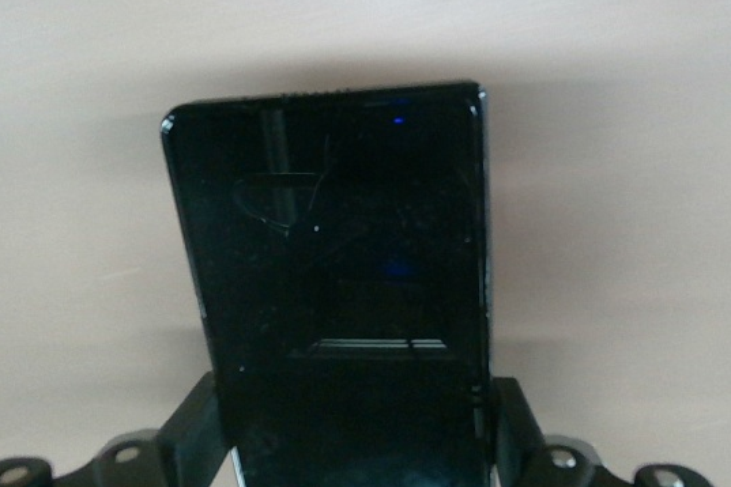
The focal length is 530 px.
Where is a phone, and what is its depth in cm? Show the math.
Position in the image: (332, 208)
Opposite edges: (200, 309), (489, 302)
Apparent size = sqrt((489 - 200)^2 + (309 - 302)^2) = 289 px
Real size ≈ 6.9 cm
Distance = focal length * real size / apparent size = 530 * 6.9 / 289 = 12.7 cm
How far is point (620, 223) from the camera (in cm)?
15.5
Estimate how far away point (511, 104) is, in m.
0.145
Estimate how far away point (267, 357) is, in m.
0.129
